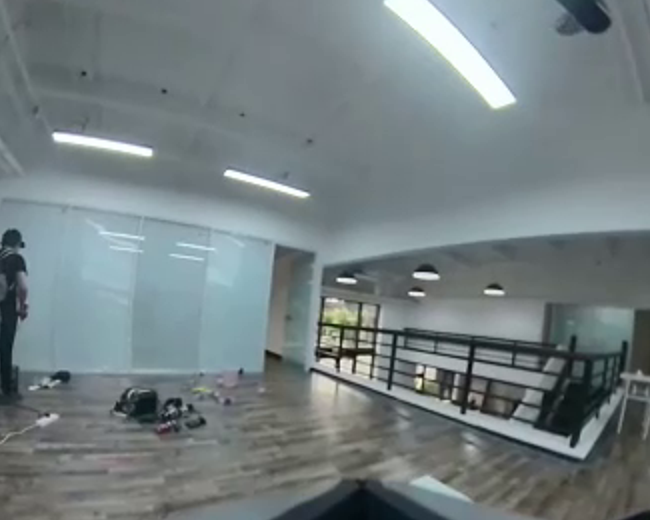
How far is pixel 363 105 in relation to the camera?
11.837 feet

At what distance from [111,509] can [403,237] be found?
13.734 ft

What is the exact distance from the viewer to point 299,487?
4.882 ft

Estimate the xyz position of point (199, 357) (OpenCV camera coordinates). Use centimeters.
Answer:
(-198.5, 142.3, 438.6)

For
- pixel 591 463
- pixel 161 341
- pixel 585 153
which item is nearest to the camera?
pixel 591 463

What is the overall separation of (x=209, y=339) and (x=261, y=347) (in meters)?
0.893

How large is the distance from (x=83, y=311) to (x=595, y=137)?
246.62 inches

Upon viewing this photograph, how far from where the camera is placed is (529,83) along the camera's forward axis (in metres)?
2.545

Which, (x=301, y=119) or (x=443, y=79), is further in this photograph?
(x=301, y=119)

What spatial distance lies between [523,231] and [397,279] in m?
3.460

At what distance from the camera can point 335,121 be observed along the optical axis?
3.992m

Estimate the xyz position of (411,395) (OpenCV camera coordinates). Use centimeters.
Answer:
(116.8, 180.4, 370.2)

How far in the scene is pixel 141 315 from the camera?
4056 mm

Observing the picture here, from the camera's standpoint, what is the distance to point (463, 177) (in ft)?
11.588

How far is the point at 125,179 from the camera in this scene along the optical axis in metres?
4.142

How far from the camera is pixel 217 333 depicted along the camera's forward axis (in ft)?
15.092

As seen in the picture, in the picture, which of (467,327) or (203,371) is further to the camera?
(467,327)

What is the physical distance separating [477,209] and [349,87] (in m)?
1.972

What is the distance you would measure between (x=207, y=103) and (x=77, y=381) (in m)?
3.843

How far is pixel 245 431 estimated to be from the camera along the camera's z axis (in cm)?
230.2

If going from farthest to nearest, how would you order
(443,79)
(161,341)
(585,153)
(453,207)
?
(161,341) → (453,207) → (443,79) → (585,153)

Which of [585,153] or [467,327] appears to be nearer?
[585,153]

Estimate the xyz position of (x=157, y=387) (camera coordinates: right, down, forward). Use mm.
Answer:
(-2161, 1486, 3359)
